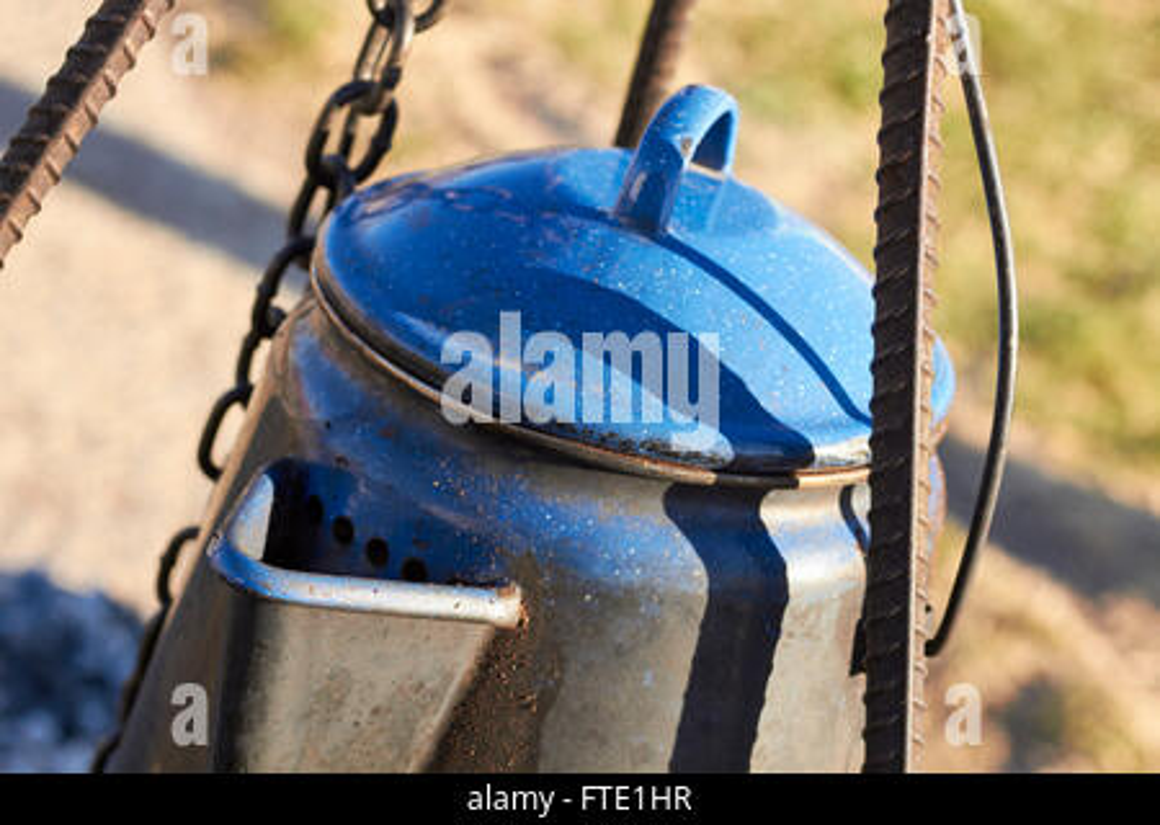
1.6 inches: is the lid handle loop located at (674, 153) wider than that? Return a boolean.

False

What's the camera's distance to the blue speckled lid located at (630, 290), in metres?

Approximately 0.488 metres

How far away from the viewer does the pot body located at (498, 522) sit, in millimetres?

Approximately 476 millimetres

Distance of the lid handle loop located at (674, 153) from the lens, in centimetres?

Approximately 49.9 centimetres

